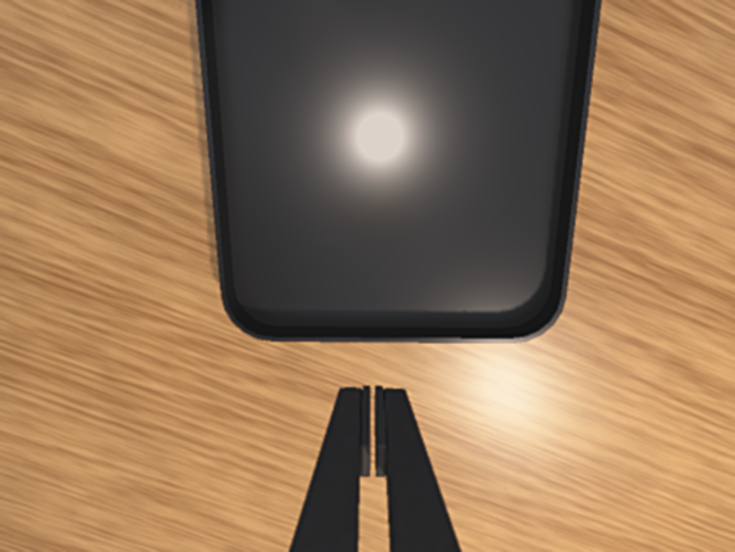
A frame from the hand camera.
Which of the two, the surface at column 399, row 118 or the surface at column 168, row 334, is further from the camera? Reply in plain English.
In terms of distance to the camera, between the surface at column 399, row 118 and the surface at column 168, row 334 the larger belongs to the surface at column 168, row 334.
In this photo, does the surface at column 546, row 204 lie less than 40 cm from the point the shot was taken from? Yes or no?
Yes
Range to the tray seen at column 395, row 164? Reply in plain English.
The tray seen at column 395, row 164 is at a depth of 26.9 cm.
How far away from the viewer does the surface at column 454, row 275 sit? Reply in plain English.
The surface at column 454, row 275 sits 28.6 cm from the camera.
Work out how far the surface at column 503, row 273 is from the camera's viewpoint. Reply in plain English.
The distance between the camera and the surface at column 503, row 273 comes out to 28.5 cm.
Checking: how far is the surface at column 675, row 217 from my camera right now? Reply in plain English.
The surface at column 675, row 217 lies at roughly 27.7 cm from the camera.
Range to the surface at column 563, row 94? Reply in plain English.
Along the camera's viewing axis, the surface at column 563, row 94 is 25.7 cm out.
